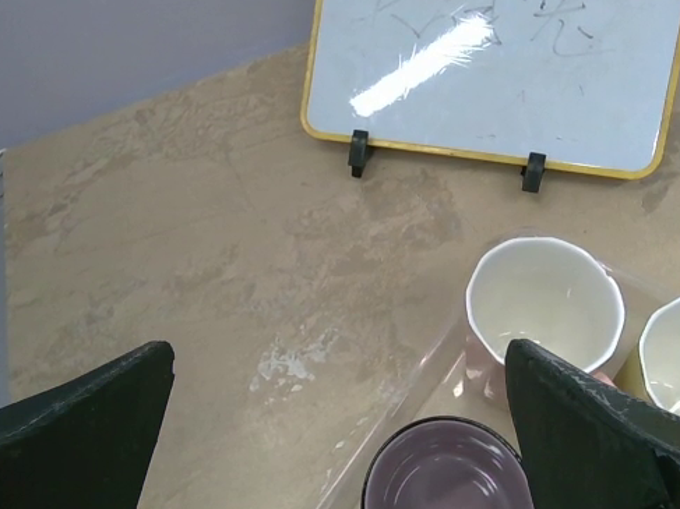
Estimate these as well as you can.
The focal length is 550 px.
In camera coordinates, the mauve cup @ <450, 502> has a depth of 11 in.
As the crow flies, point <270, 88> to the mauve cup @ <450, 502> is 17 in.
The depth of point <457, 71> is 18 in.
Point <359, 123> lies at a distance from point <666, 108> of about 10 in.
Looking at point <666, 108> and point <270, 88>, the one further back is point <270, 88>.
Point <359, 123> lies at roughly 19 in from the camera.
